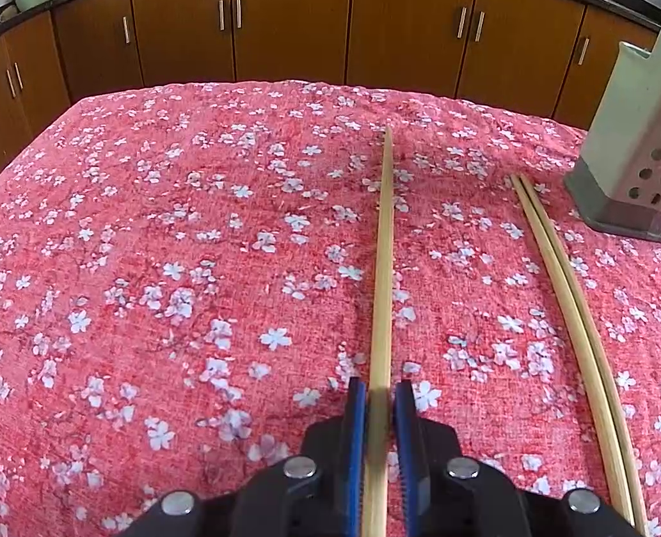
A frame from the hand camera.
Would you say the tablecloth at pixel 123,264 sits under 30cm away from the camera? Yep.
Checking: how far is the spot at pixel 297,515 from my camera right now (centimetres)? Close to 6.6cm.
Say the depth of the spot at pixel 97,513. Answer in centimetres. Roughly 9.5cm from the viewpoint.
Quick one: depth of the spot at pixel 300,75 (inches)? It's 48.6in away.
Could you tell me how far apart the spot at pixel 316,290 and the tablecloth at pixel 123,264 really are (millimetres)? I get 94mm.
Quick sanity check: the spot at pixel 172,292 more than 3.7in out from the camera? Yep.
